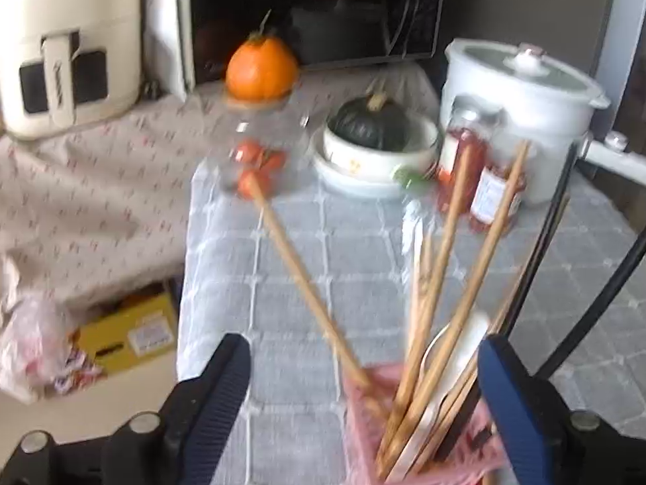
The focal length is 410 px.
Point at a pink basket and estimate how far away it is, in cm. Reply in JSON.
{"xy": [364, 420], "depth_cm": 19.4}
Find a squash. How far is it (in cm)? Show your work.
Location: (374, 120)
Opposite edges: (335, 113), (409, 126)
Apparent size = √((409 − 335)² + (126 − 113)²) = 75 px
Real size ≈ 9.5 cm
Distance = focal length × real size / apparent size = 410 × 9.5 / 75 = 51.9 cm
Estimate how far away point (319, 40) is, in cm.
55.5
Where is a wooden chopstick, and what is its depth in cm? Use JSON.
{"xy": [445, 348], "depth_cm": 19.8}
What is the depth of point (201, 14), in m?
0.421
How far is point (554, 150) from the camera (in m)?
0.478
